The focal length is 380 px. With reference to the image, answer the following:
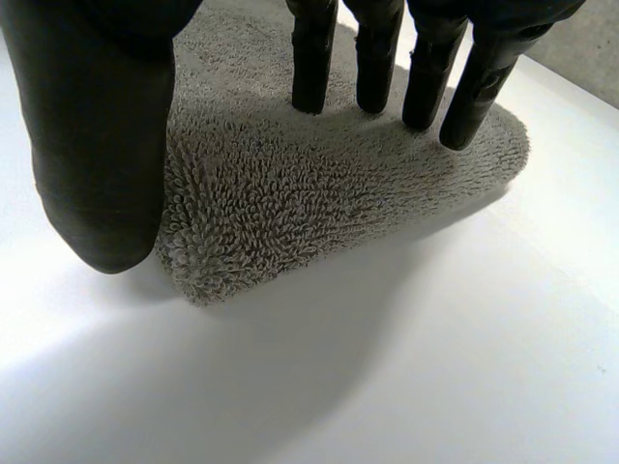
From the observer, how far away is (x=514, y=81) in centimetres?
50.8

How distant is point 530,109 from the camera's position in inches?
17.83

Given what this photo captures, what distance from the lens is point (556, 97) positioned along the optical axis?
1.684ft

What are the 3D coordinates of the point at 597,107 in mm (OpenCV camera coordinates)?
(419, -174, 543)

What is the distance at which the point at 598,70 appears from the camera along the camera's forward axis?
22.76 inches

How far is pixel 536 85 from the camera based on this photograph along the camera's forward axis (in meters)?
0.525

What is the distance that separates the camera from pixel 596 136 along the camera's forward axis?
1.479 ft

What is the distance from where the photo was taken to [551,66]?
61.5 centimetres

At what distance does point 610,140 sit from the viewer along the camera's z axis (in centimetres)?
45.6

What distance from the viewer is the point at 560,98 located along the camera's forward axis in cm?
51.5
